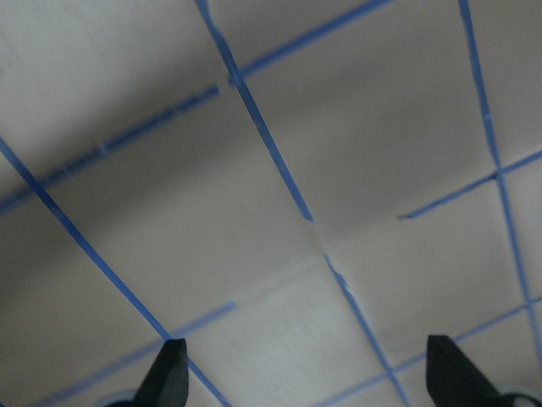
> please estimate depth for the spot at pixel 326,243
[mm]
Roughly 498 millimetres.
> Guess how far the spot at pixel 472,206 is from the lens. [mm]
Roughly 508 millimetres.
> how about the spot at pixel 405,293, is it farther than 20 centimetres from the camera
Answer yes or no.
Yes.
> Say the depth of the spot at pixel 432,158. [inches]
Roughly 18.5 inches.
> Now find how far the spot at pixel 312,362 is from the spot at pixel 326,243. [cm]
Roughly 20.2 centimetres.
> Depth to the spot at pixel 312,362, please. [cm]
Roughly 58.1 centimetres.
